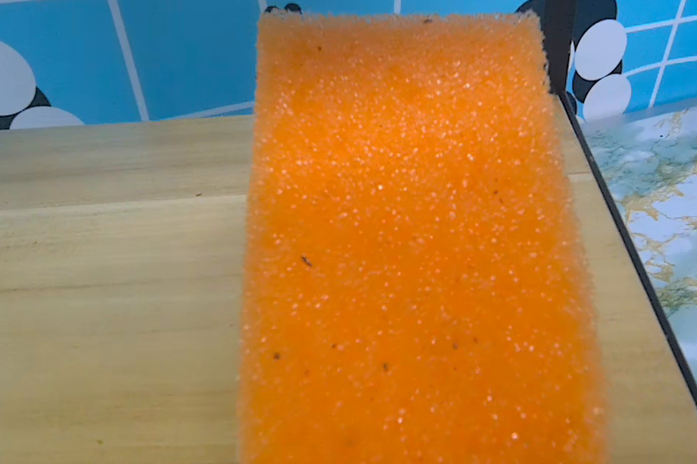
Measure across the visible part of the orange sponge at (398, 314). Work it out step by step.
Physical size ≈ 6.5 cm
Edge pixels: (241, 318), (591, 311)
Size in pixels = √((591 − 241)² + (318 − 311)²) = 350 px
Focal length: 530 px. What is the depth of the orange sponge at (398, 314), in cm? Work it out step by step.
Distance = focal length × physical size ÷ size in pixels = 530 × 6.5 ÷ 350 = 9.8 cm
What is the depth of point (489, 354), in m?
0.096
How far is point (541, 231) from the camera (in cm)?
10.7
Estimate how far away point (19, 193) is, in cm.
19.3
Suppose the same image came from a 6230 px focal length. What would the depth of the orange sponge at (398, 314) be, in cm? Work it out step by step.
Distance = focal length × physical size ÷ size in pixels = 6230 × 6.5 ÷ 350 = 115.7 cm
